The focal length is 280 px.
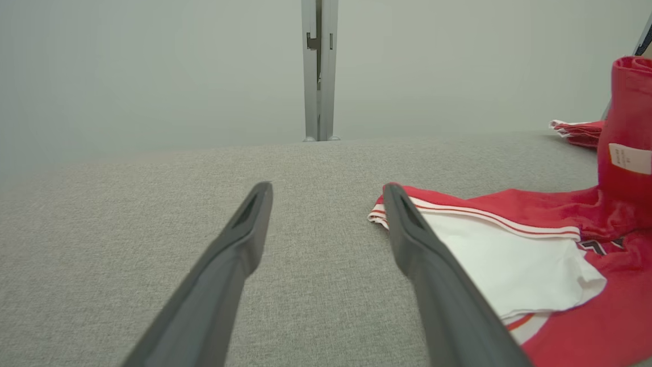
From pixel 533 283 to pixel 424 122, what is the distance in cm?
67.4

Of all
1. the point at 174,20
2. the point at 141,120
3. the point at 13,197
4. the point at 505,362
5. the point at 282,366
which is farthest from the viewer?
the point at 141,120

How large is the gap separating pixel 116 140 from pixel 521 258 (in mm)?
866

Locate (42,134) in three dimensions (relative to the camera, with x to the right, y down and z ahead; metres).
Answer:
(-0.721, -0.125, 0.646)

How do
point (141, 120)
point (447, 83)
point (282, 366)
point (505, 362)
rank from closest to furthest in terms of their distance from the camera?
point (505, 362), point (282, 366), point (141, 120), point (447, 83)

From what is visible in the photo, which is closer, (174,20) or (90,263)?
(90,263)

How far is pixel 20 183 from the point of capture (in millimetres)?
350

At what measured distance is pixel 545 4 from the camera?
27.21 inches

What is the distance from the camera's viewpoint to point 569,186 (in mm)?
345

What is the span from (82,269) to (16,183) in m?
0.26

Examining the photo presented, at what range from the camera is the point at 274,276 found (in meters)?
0.23

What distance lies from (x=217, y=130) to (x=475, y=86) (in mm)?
732

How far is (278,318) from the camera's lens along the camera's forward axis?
0.20m

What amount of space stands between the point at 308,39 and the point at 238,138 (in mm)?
316

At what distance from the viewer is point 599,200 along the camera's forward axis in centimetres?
27.5

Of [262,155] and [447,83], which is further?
[447,83]

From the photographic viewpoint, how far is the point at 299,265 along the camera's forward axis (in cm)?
23.5

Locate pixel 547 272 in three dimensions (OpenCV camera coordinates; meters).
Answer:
(0.176, 0.071, 0.221)

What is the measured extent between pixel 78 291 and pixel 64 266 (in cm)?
4.0

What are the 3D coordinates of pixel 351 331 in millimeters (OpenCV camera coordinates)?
(18, 103, 193)

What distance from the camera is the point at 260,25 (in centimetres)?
61.3

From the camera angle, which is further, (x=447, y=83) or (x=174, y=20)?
(x=447, y=83)

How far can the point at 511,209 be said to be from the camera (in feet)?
0.88
